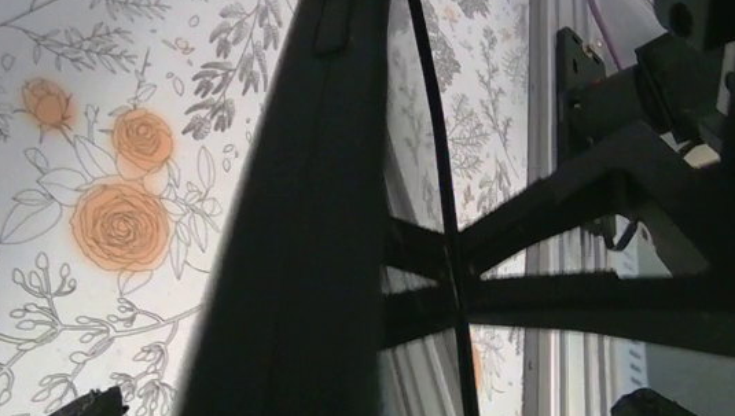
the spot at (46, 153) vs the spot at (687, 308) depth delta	0.109 meters
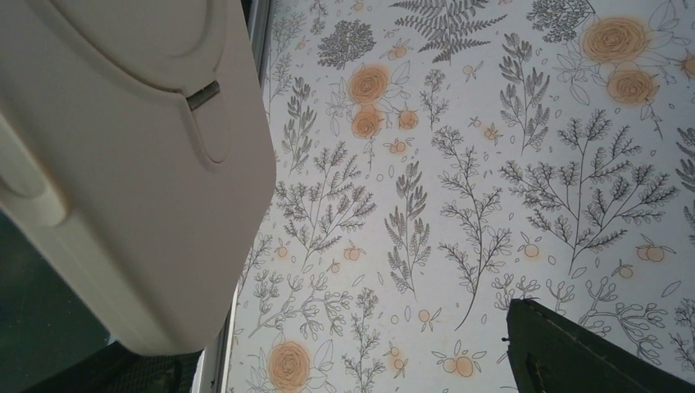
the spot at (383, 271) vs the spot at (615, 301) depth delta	0.061 meters
